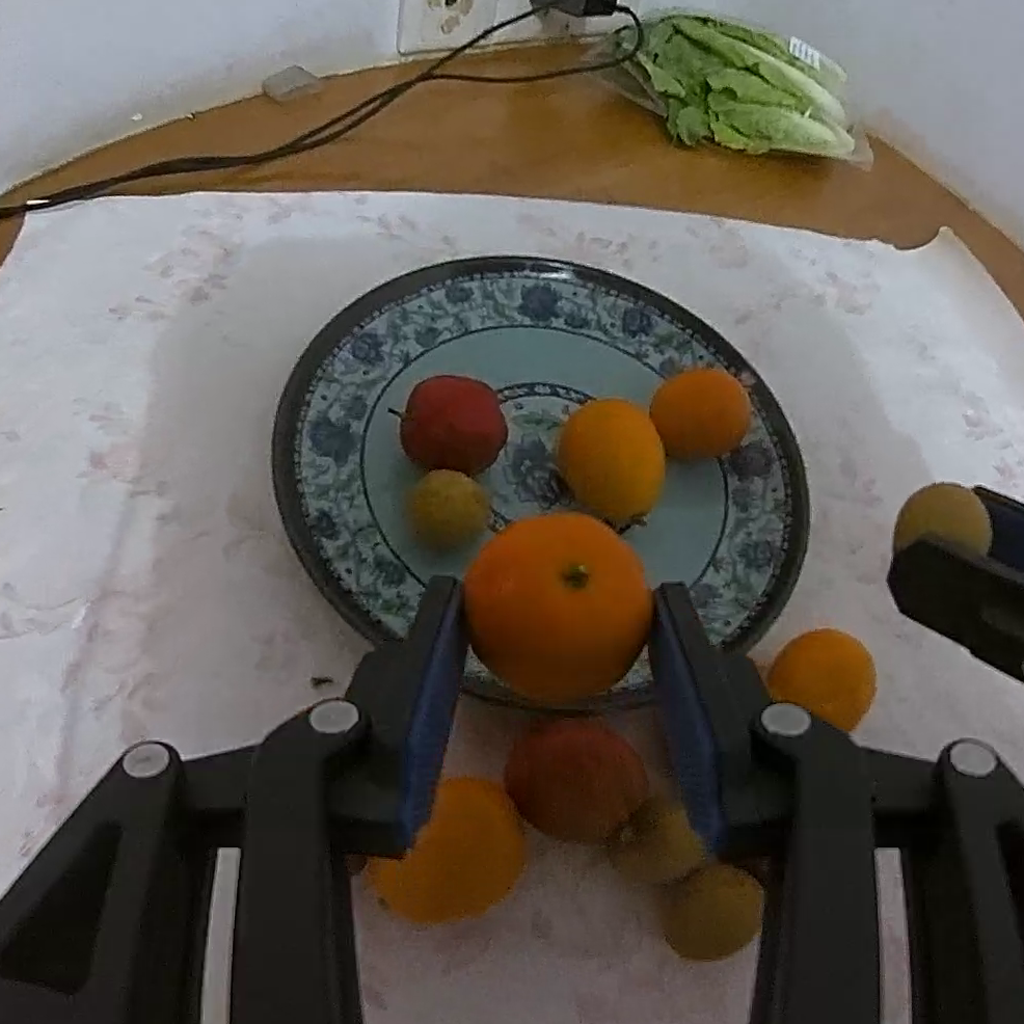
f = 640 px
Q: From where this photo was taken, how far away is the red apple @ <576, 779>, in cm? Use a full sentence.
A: The distance between the lens and the red apple @ <576, 779> is 12.9 centimetres.
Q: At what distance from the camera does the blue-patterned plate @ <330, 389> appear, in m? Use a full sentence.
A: The blue-patterned plate @ <330, 389> sits 0.200 metres from the camera.
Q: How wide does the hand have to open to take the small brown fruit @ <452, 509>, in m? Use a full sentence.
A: In reality, the small brown fruit @ <452, 509> is 0.022 metres wide.
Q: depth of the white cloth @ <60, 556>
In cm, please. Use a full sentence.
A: The white cloth @ <60, 556> appears at a camera distance of 15.3 centimetres.
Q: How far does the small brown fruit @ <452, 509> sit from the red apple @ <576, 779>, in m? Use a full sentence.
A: A straight line from the red apple @ <576, 779> to the small brown fruit @ <452, 509> would be 0.077 metres long.
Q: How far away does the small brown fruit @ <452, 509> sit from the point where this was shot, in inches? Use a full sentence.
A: Relative to the camera, the small brown fruit @ <452, 509> sits at a depth of 6.6 inches.
